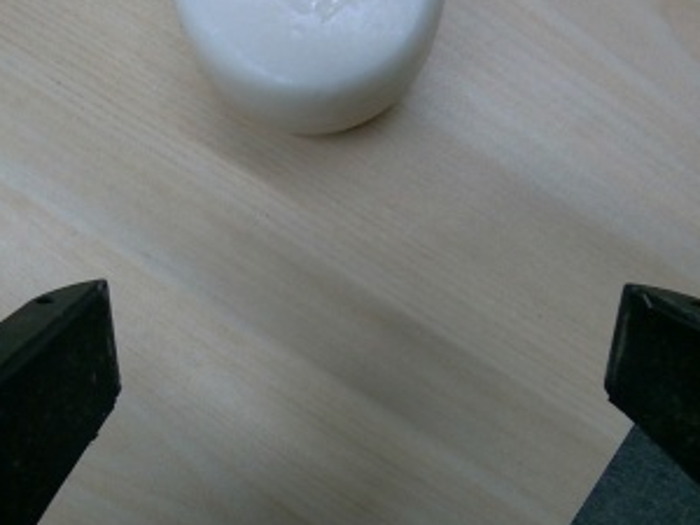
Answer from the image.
Given pixel (619,197) and the soap at (311,47), the farther one from the lens is pixel (619,197).
Given pixel (687,449) and pixel (159,486), the farther one from the lens is pixel (159,486).
The camera is separated from pixel (194,194) by 5.8 inches.
The depth of pixel (519,187) is 5.9 inches.
Looking through the camera, pixel (204,479) is about 5.8 inches away.
The photo places pixel (341,152) at a depth of 5.8 inches.
